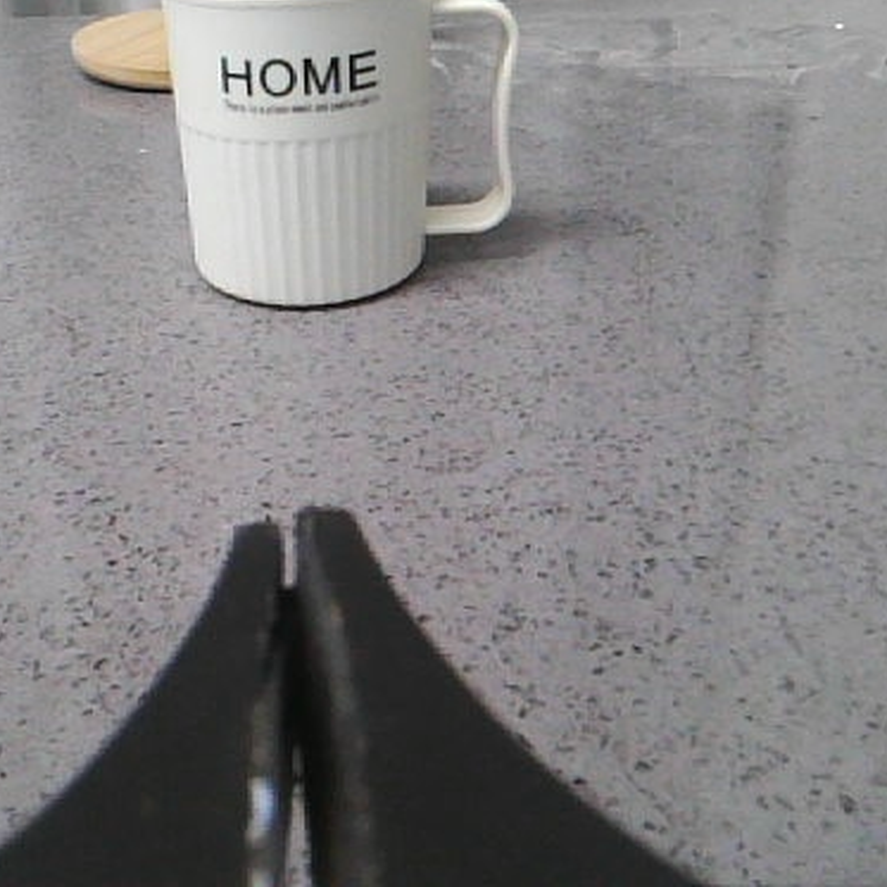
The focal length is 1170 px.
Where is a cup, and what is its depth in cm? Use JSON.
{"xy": [300, 41], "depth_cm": 32.0}
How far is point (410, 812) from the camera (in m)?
0.066
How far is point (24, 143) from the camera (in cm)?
51.9
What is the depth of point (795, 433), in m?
0.284
